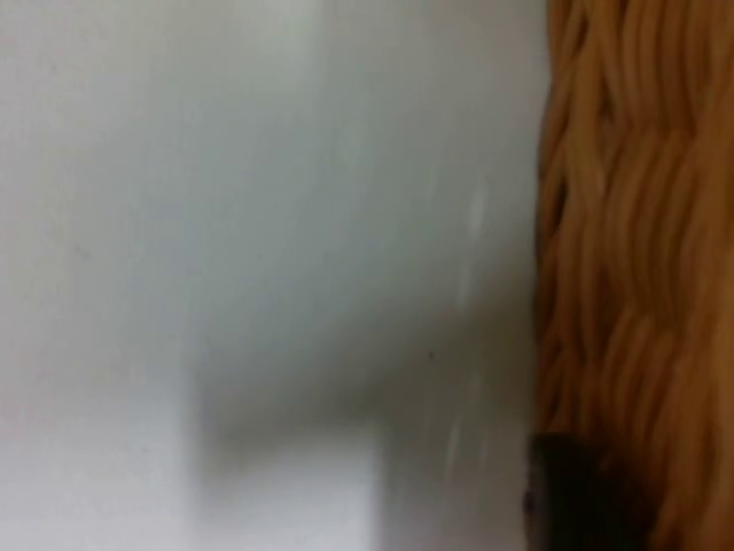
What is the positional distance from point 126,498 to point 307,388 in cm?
3.3

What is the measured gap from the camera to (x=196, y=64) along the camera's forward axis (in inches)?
3.79

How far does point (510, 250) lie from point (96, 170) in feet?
0.226

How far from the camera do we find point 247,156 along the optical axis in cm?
10.3

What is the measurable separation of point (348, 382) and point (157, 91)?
0.056 m

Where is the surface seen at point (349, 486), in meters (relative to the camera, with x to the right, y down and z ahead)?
(-0.004, 0.036, 0.128)

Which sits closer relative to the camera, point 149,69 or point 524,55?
point 149,69

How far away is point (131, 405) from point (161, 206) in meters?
0.031

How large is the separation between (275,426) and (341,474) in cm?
1.7

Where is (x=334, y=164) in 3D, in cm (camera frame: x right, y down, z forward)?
(-0.6, -1.9, 10.9)

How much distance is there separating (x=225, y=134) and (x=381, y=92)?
25mm

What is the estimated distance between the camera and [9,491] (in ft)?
0.330

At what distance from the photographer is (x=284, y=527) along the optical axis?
0.407 ft

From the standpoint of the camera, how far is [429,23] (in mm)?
106

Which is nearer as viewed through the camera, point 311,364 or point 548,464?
point 548,464

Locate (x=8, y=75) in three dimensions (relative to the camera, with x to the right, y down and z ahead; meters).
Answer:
(-0.044, -0.026, 0.087)

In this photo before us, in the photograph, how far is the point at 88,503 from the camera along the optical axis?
0.108m

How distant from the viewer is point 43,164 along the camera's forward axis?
9.2 centimetres

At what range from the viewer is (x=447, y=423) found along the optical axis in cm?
13.3

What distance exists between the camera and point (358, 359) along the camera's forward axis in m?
0.120

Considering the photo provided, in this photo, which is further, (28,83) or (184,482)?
(184,482)
